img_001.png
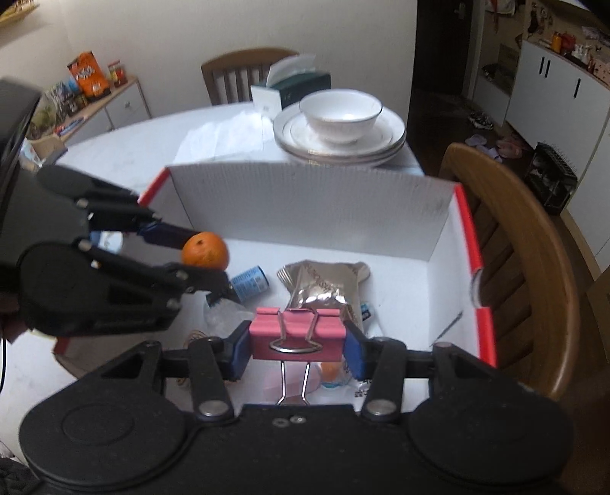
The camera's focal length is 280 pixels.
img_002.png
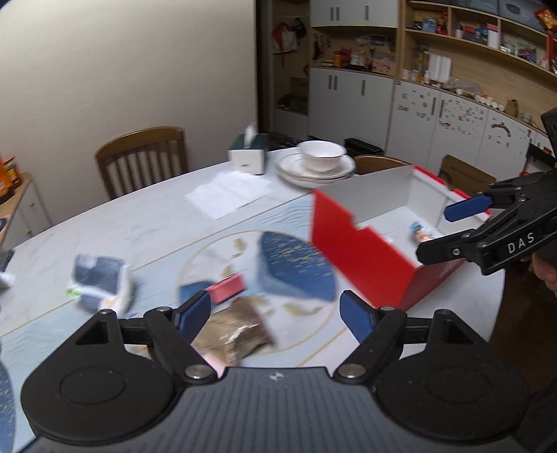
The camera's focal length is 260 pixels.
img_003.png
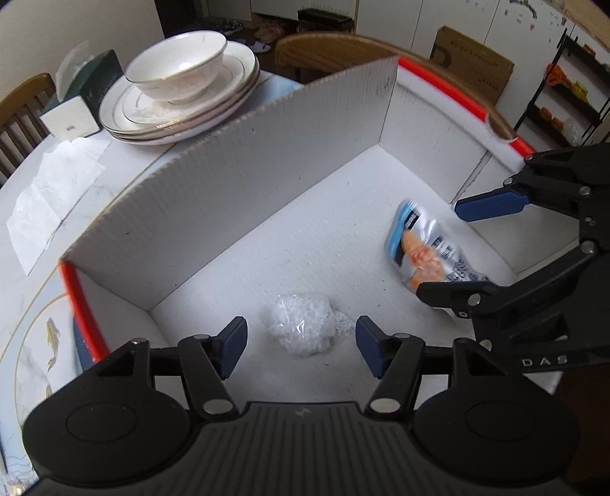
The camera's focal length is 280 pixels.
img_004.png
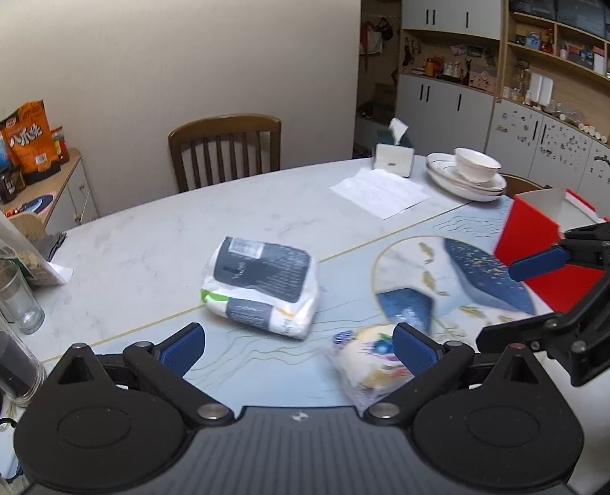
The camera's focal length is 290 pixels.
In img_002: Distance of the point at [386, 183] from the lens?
19.1 in.
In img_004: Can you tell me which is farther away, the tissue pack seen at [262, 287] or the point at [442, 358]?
The tissue pack seen at [262, 287].
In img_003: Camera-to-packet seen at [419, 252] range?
8.1 in.
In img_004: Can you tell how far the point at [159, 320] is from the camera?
11.4 in.
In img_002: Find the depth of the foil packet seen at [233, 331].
11.1 in.
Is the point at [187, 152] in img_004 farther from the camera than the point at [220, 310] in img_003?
Yep.
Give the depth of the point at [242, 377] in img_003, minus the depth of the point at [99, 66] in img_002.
-23.1 in.
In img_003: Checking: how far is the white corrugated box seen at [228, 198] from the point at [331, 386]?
5.9 in.
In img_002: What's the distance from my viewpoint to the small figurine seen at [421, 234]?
17.8 in.
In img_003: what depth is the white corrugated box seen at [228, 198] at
7.3 in.
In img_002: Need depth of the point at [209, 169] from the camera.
28.2 in.
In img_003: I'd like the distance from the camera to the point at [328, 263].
8.9 in.
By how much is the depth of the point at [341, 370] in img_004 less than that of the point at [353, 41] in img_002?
74.0 in.
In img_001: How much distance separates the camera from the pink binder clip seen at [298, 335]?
5.1 in.
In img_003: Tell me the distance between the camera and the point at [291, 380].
7.5 in.
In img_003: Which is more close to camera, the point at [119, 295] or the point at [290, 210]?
The point at [119, 295].
